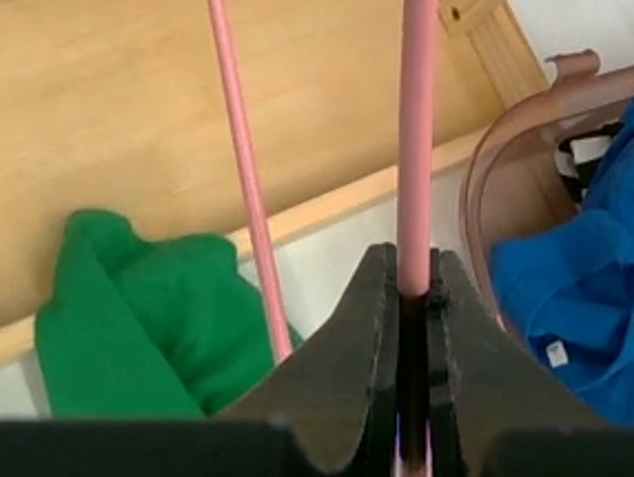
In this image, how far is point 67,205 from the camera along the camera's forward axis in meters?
0.568

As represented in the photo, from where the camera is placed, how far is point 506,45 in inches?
24.93

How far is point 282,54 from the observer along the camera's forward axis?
2.056 ft

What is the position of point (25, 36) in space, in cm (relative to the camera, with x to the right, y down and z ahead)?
(-18.9, -13.3, 58.2)

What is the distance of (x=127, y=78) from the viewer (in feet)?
1.949

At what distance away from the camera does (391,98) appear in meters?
0.642

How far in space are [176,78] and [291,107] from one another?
3.22 inches

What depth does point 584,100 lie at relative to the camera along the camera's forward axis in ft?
1.916

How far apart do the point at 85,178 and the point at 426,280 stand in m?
0.487

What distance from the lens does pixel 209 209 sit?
591 mm

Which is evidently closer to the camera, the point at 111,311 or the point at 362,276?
the point at 362,276

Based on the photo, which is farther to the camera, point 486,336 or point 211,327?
point 211,327

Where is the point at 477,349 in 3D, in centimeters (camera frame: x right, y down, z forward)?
(1.7, 1.2, 9.3)

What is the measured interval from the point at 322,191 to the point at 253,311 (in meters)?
0.113

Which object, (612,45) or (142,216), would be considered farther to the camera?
(612,45)

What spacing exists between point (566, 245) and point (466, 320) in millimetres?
497

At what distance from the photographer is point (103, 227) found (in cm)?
53.8
